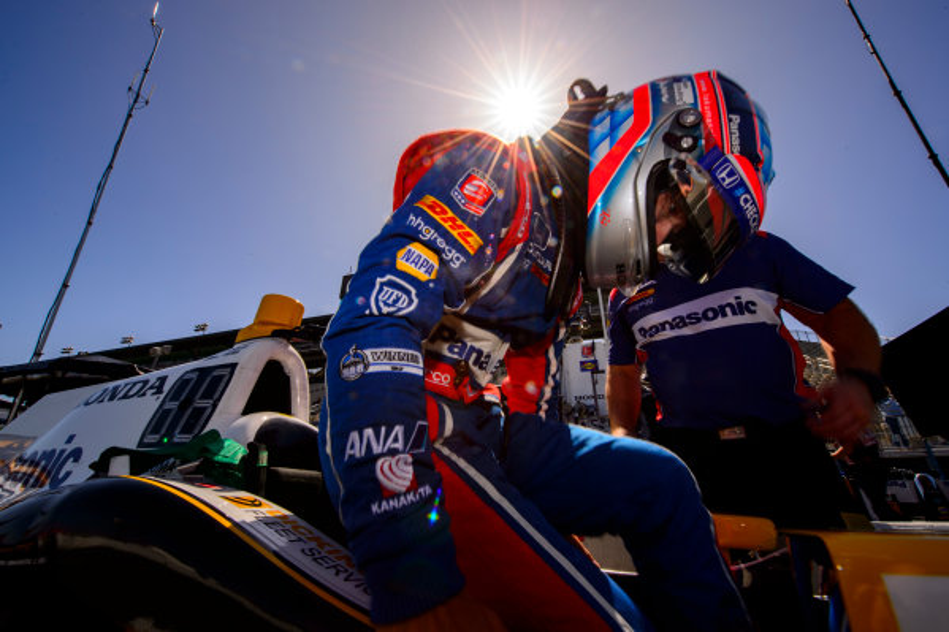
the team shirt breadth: 20.3 inches.
